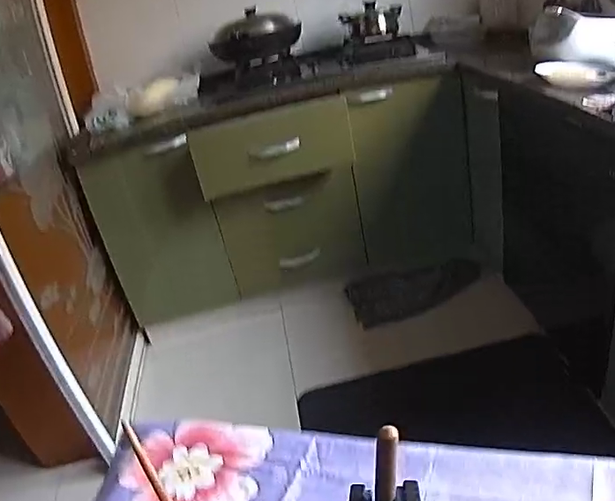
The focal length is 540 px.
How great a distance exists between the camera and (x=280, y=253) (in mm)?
1920

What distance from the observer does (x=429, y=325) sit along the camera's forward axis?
176.9 centimetres

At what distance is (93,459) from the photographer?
60.56 inches

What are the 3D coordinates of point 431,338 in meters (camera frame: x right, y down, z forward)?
(0.397, 0.280, 1.703)

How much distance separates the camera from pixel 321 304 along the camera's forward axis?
2019 millimetres

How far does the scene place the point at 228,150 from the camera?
1.62 meters

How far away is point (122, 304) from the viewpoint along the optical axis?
1915mm

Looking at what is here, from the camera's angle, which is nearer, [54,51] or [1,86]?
[1,86]

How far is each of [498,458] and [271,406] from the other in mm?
1241

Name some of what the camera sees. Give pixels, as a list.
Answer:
- brown chopstick (386,489)

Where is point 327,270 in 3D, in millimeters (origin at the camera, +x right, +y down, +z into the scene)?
(74, 74, 1983)

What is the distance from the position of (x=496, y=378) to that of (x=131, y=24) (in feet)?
6.18

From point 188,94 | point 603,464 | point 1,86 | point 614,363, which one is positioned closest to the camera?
point 603,464

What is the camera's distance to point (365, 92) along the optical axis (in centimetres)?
167.8

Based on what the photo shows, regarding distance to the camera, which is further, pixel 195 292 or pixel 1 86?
pixel 195 292

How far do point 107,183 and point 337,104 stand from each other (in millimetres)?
774

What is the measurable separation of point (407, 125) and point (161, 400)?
47.71 inches

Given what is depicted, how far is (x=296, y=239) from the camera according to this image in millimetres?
1900
